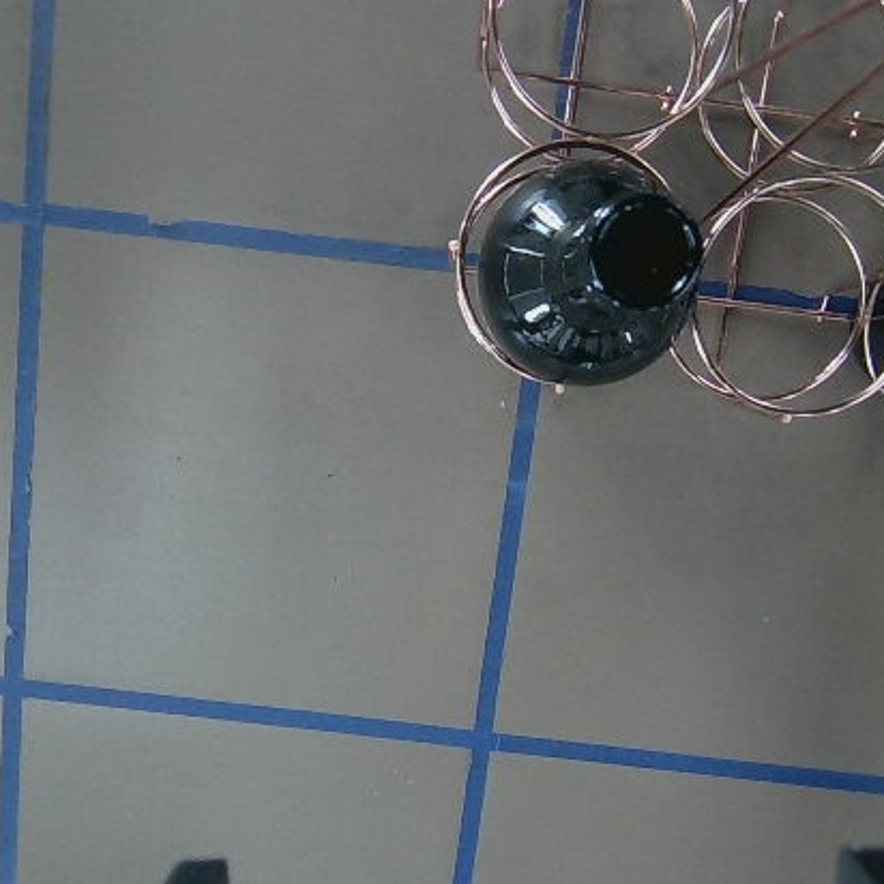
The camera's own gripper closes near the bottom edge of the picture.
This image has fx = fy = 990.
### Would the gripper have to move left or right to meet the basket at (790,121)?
right

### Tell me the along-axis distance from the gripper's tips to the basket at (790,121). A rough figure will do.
13 in

